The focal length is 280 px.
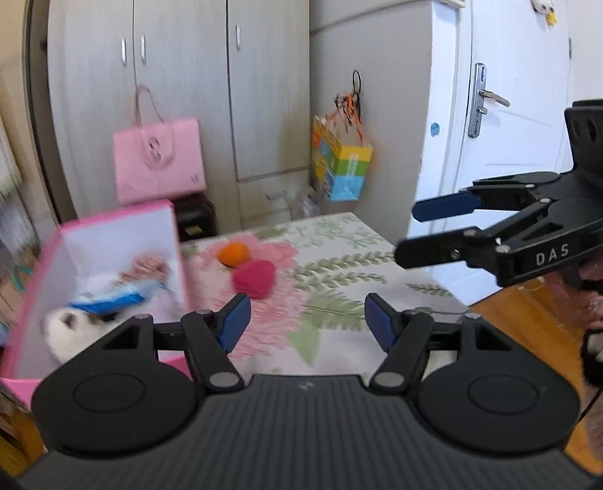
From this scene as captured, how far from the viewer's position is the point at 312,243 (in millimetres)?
495

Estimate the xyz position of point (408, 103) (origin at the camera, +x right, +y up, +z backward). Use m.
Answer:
(0.268, 0.336, -0.641)

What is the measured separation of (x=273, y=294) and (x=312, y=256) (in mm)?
107

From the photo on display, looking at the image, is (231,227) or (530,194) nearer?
(530,194)

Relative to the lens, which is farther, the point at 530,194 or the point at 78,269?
the point at 78,269

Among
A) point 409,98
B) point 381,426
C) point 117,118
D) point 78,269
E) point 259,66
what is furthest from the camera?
point 259,66

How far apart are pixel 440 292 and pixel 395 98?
21.49 inches

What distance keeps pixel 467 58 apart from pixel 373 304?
745mm

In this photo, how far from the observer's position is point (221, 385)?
0.183ft

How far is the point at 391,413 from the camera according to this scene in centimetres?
4.7

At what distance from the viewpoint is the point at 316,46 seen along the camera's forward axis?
39.78 inches

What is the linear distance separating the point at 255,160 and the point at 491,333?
114.1cm

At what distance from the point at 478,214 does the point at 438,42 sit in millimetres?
574

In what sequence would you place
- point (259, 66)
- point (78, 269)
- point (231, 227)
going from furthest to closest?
point (231, 227)
point (259, 66)
point (78, 269)

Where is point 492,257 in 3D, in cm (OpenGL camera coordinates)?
(8.9, -1.2, -11.2)

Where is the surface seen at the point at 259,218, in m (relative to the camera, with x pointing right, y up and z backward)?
(-0.210, 0.068, -1.275)

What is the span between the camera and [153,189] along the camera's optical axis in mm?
831

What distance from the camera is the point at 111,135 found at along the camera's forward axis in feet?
2.592

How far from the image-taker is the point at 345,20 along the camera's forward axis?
78.0 cm

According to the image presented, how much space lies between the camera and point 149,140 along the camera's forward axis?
2.661ft

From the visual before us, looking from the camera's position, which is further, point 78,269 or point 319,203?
point 319,203

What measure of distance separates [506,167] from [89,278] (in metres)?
1.179

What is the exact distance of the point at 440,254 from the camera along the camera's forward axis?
13.7 cm
